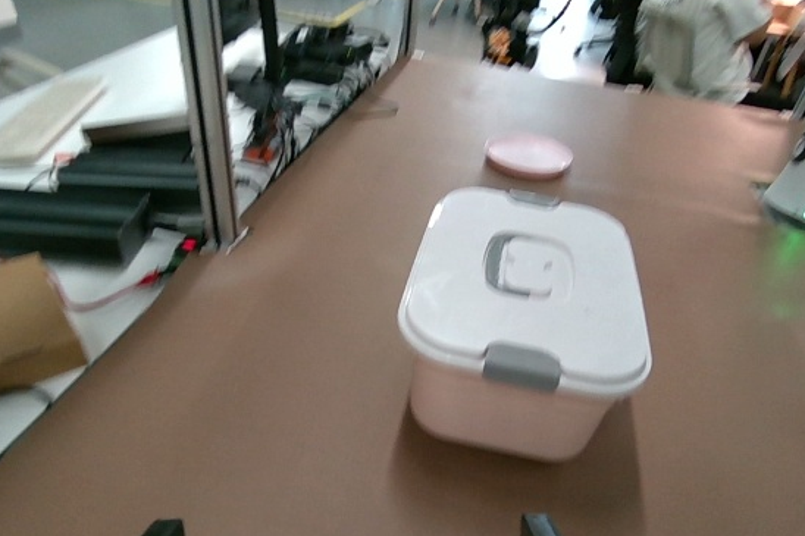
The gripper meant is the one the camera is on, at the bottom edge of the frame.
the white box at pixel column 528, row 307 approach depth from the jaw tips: 38.6 centimetres
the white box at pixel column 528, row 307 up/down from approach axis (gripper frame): Up: 3.4 centimetres
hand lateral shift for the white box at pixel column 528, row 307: Right: 13.9 centimetres
